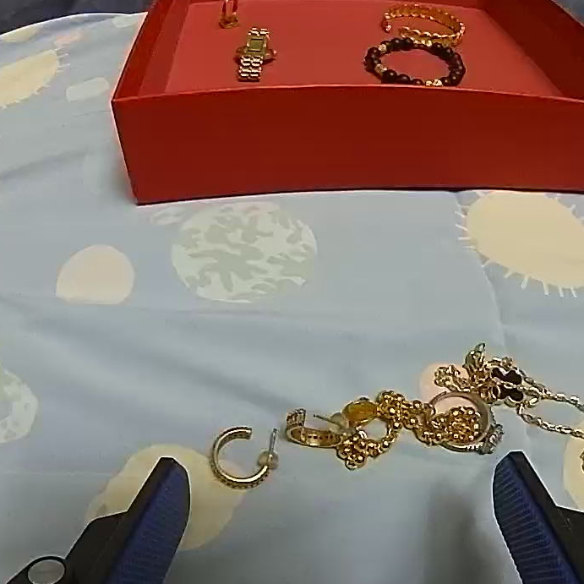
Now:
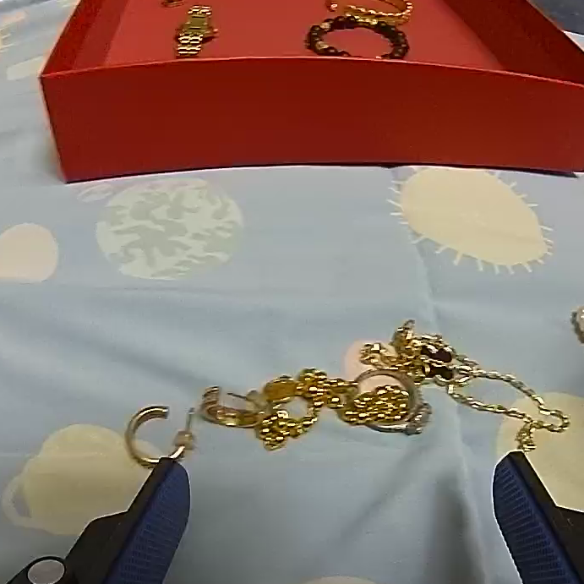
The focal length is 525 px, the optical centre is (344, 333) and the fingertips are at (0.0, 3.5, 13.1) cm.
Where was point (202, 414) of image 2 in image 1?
[286, 435]
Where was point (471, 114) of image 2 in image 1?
[532, 140]
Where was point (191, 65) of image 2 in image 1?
[258, 92]
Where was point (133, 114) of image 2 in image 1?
[205, 140]
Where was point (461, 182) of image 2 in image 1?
[523, 207]
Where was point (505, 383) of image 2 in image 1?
[570, 405]
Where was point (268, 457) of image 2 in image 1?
[348, 476]
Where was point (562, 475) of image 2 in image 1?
out of view
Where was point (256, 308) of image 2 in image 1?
[334, 331]
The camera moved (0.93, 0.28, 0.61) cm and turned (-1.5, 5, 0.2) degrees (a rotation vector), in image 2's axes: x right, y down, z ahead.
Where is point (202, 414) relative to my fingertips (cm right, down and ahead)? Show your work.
In image 1: (286, 435)
Lens distortion: too large to triangulate
Estimated depth ≈ 13.8 cm
Right of the camera ≈ -3.9 cm
Down from the camera ≈ 2.2 cm
Offset = (right, down, depth) - fingertips = (-3.9, 2.2, 13.8) - (0.0, 3.5, 13.1) = (-3.9, -1.3, 0.7) cm
Would closing now pinch that exact spot? maybe
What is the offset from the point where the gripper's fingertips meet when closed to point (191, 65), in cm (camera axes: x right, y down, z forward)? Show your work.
In image 1: (258, 92)
Lens distortion: too large to triangulate
Estimated depth ≈ 15.2 cm
Right of the camera ≈ -5.1 cm
Down from the camera ≈ -8.9 cm
Offset = (right, down, depth) - fingertips = (-5.1, -8.9, 15.2) - (0.0, 3.5, 13.1) = (-5.1, -12.4, 2.1) cm
Would closing now pinch that exact spot? no
